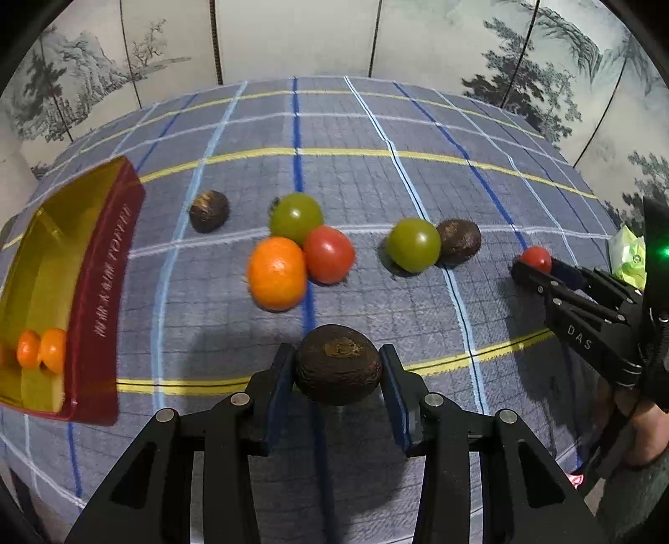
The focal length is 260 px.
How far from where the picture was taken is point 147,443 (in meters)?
0.049

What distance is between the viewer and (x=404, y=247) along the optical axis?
0.156 m

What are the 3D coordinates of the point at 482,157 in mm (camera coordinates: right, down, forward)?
(206, -175, 284)

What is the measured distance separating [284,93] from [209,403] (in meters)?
0.448

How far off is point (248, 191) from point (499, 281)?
0.752 ft

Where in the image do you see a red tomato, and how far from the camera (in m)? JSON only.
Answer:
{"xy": [329, 253], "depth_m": 0.147}

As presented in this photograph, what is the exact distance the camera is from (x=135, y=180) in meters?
0.183

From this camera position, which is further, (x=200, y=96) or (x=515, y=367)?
(x=200, y=96)

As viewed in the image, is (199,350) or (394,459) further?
(199,350)

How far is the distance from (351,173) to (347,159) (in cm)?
2.5

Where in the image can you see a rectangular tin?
[100,283]

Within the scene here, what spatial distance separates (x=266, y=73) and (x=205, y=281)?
82.4cm

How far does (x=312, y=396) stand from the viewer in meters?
0.103

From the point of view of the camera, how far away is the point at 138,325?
14.2cm

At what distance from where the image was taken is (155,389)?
0.402 ft

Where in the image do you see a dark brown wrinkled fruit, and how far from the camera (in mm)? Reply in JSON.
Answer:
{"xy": [338, 362], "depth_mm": 100}

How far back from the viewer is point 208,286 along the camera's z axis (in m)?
0.161

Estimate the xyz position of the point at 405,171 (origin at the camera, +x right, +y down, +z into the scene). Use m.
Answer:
(0.072, -0.115, 0.240)

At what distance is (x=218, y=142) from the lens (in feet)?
0.834

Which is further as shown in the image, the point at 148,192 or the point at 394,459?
the point at 148,192
